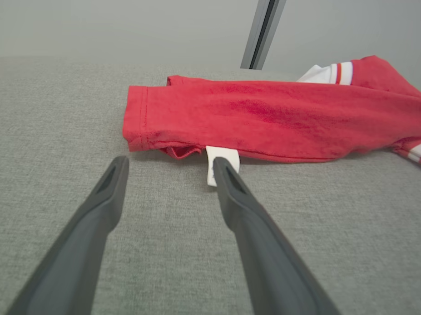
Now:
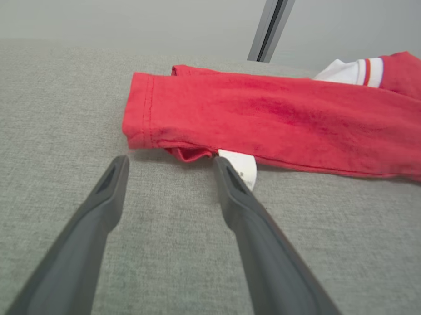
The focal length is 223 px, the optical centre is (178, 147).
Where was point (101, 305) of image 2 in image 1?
[110, 276]
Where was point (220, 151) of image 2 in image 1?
[207, 147]
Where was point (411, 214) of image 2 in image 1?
[382, 199]
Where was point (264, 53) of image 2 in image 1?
[256, 59]
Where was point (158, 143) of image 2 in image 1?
[154, 145]
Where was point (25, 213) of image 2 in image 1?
[44, 206]
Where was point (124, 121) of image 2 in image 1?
[123, 127]
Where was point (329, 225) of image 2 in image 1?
[306, 209]
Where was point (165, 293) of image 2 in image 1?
[164, 265]
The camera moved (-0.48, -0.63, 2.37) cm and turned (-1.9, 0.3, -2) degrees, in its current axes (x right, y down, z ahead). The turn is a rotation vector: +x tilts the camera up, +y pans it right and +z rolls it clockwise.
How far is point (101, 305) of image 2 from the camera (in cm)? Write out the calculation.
Same point in image 1: (110, 276)
Lens distortion: too large to triangulate
Estimated depth: about 9.8 cm
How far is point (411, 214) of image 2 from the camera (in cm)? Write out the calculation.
Same point in image 1: (382, 199)
Lens distortion: too large to triangulate
Estimated depth: about 14.8 cm
